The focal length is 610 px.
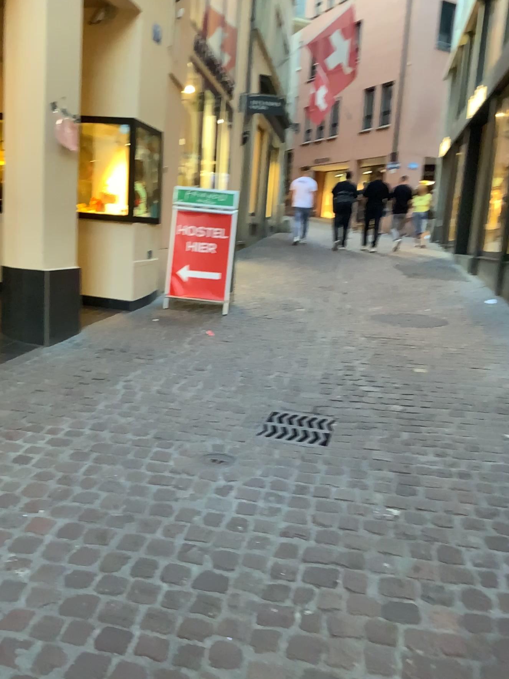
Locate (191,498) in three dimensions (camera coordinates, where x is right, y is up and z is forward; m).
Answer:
(-0.25, -0.62, 2.41)

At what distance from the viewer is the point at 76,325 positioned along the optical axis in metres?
4.67

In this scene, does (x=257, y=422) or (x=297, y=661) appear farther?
(x=257, y=422)

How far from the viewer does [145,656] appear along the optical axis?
1.60 meters

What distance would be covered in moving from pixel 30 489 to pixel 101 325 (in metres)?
2.71

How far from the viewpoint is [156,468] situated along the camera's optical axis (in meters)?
2.62

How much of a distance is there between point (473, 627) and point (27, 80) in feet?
13.2

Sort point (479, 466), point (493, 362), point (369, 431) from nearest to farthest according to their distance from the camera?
point (479, 466)
point (369, 431)
point (493, 362)

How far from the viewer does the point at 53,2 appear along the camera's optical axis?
3.97 m

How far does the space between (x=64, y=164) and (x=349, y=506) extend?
3.16 m

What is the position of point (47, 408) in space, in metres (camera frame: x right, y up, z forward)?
(-1.07, -0.36, 3.17)

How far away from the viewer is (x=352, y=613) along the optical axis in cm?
180

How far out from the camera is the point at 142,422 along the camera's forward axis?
311 centimetres

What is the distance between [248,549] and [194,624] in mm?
410

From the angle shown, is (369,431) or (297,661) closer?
(297,661)

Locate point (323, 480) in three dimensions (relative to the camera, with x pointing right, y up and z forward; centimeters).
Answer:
(29, -60, 263)

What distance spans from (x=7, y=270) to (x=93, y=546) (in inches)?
112

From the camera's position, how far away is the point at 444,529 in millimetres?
2259

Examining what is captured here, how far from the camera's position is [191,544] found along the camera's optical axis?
2103mm

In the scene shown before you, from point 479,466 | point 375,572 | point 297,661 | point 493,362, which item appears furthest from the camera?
point 493,362

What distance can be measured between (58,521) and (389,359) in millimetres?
2944

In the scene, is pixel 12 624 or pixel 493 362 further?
pixel 493 362

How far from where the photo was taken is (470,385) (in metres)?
3.98
